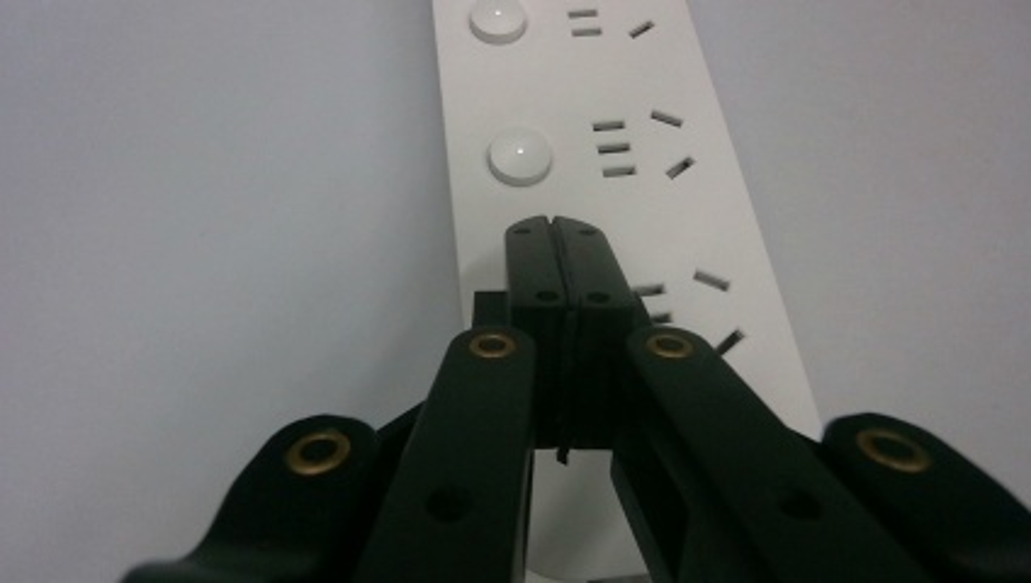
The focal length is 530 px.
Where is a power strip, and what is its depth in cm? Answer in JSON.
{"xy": [589, 139], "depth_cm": 12.7}
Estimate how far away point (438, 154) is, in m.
0.162
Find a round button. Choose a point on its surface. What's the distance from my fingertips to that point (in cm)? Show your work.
Where the fingertips would meet: at (539, 268), depth ≈ 10.8 cm
Round button: at (521, 151), depth ≈ 12.4 cm
Ahead = object depth - fingertip depth = 12.4 - 10.8 = 1.6 cm
Right of the fingertips ≈ -0.3 cm
Down from the fingertips ≈ -2.8 cm
Distance = √(ahead² + right² + down²) = √(1.6² + (-0.3)² + (-2.8)²) = 3.2 cm
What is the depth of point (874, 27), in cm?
18.4
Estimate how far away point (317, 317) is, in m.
0.143
